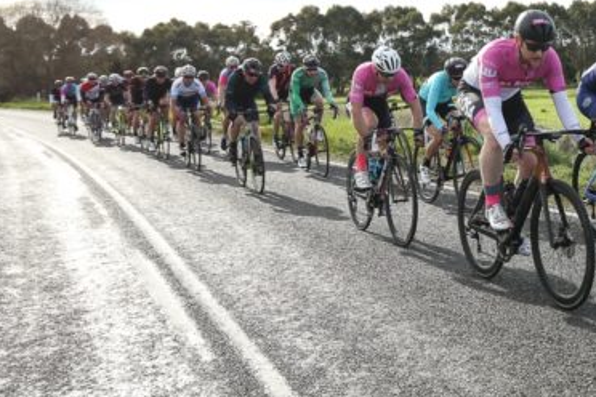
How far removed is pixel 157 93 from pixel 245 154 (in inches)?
295

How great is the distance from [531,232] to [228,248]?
11.5ft

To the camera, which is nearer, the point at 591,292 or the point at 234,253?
the point at 591,292

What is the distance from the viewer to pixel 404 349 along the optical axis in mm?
4534

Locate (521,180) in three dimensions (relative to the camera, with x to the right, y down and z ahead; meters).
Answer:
(1.81, -0.15, 5.60)

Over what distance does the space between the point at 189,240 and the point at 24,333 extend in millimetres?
2990

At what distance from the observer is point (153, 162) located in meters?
17.6

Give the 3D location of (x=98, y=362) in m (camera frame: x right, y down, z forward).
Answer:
(-1.27, 1.05, 4.75)

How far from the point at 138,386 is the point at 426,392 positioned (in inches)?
66.4

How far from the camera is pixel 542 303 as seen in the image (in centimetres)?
527

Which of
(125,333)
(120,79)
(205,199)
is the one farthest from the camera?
(120,79)

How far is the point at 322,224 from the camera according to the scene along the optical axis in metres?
8.86

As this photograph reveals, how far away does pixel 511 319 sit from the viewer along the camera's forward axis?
494 centimetres

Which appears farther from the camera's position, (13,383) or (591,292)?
(591,292)

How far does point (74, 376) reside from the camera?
4547mm

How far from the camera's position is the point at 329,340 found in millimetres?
4820

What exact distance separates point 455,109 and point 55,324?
625 cm

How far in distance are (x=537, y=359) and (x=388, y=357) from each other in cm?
90

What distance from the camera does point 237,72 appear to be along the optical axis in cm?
1243

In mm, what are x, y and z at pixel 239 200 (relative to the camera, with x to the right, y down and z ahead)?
(-892, 32, 11133)

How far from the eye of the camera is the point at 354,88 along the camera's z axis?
27.3ft

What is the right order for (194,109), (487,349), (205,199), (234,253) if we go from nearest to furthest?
(487,349), (234,253), (205,199), (194,109)

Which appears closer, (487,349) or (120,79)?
(487,349)
